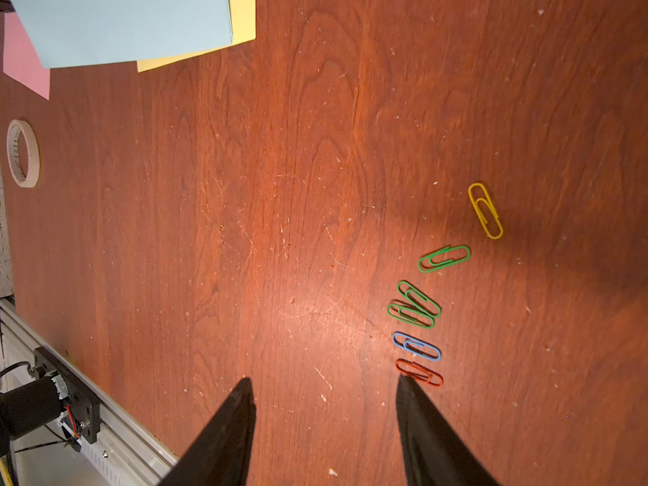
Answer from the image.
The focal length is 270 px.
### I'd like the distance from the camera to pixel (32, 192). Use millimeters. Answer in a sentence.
Pixel (32, 192) has a depth from the camera of 419mm.

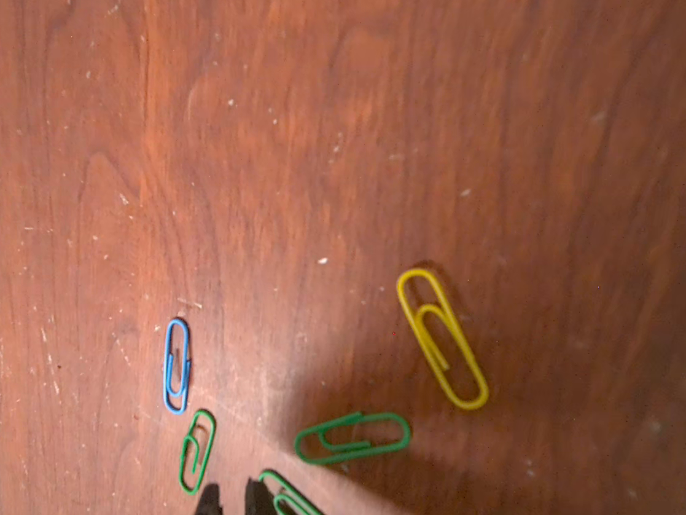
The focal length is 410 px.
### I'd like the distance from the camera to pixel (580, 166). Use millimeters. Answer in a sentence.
Pixel (580, 166) has a depth from the camera of 82mm.

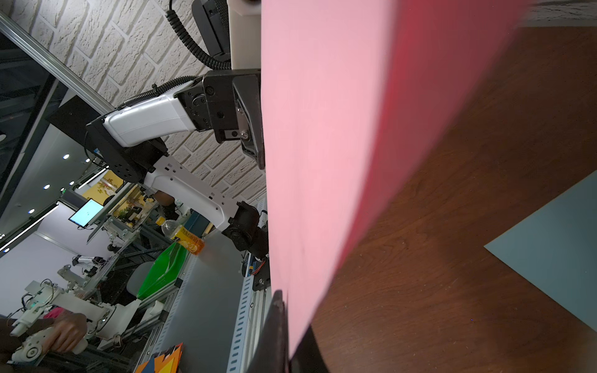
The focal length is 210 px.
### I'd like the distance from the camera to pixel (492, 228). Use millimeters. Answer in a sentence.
Pixel (492, 228) has a depth from the camera of 274mm.

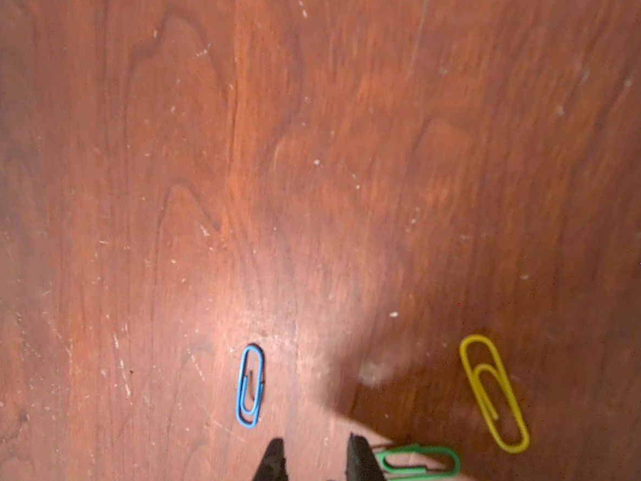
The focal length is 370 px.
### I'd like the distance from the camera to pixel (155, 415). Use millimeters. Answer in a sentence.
Pixel (155, 415) has a depth from the camera of 137mm.

